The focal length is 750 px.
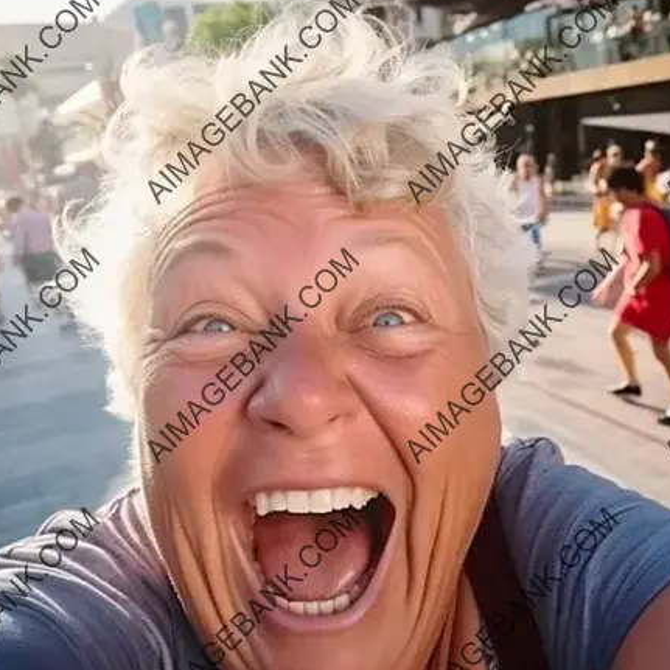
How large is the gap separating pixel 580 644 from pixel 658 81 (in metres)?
14.8

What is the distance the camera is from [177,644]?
1.30 m

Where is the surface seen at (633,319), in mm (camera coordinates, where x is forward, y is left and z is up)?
(5378, -2129, 107)

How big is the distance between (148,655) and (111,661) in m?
0.08

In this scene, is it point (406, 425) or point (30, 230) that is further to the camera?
point (30, 230)

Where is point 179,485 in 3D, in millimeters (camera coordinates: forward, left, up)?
(1282, 268, -260)

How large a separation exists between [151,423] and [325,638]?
0.49m

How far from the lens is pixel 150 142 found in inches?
60.0

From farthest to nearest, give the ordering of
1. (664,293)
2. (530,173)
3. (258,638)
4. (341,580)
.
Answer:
(530,173) → (664,293) → (341,580) → (258,638)

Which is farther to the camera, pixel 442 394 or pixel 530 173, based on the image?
pixel 530 173

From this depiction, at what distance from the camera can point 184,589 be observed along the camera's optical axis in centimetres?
131

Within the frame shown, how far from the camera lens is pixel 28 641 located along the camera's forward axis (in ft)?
3.64

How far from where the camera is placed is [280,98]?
144 centimetres

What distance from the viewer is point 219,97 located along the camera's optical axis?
1.49 meters

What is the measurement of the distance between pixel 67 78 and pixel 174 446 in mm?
83286

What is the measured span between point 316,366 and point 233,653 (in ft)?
1.73

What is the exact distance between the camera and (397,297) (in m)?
1.36

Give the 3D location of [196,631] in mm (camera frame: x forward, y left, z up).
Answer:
(1310, 247, -530)

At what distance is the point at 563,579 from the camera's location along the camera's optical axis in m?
1.29

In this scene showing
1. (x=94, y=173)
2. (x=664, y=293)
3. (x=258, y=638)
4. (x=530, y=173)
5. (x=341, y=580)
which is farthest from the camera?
(x=94, y=173)

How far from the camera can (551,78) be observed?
1720cm

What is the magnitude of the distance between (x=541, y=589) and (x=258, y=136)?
97cm

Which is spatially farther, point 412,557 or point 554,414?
point 554,414
